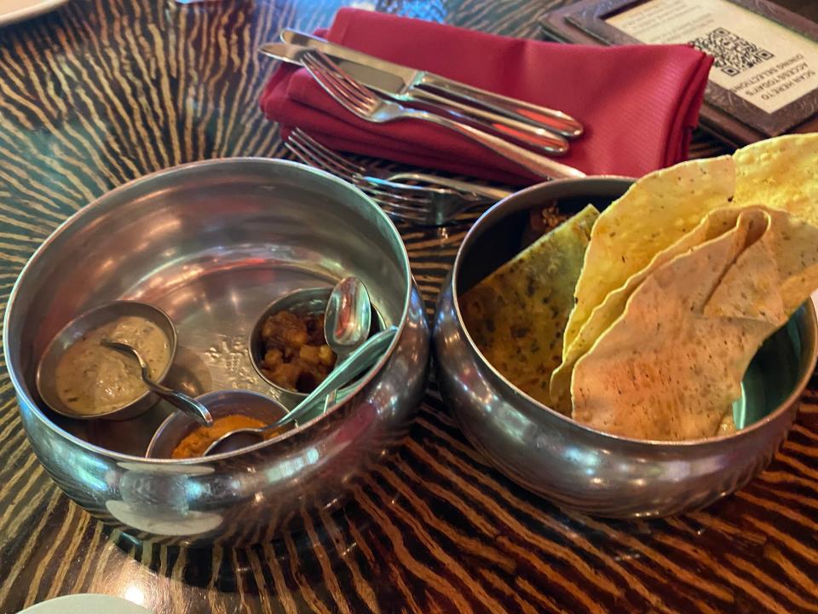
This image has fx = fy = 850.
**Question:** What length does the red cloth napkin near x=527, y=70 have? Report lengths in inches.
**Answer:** Approximately 9.9 inches

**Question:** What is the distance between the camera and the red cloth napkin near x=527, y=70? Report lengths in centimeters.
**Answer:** Approximately 50.9 centimeters

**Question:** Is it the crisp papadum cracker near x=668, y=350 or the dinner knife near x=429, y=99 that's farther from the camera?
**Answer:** The dinner knife

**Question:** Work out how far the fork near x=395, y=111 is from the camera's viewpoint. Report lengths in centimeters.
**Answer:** Approximately 49.1 centimeters

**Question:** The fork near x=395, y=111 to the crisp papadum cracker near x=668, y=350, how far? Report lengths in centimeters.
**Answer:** Approximately 22.7 centimeters

